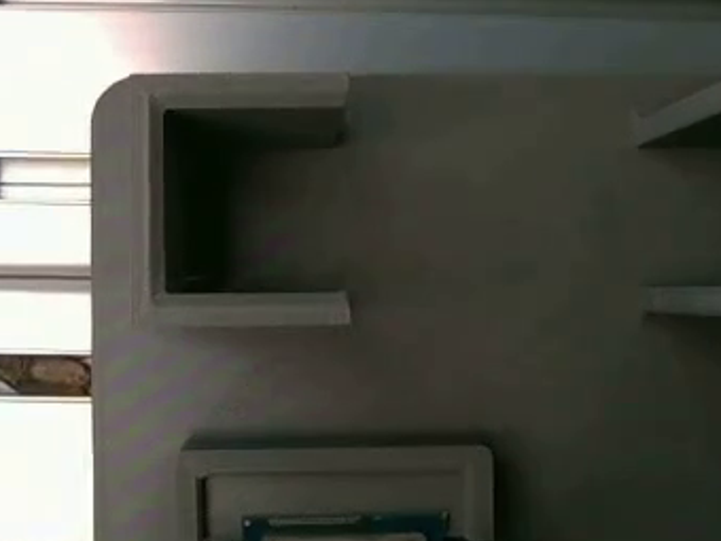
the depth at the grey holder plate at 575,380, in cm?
Around 17.0 cm.
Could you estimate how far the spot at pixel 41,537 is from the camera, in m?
Around 0.168 m.
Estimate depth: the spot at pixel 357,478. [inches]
Around 6.2 in.
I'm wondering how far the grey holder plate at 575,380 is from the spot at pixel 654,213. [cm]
Around 3.7 cm.
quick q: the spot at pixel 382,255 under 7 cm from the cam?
No.
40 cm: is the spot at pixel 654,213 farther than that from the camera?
No.
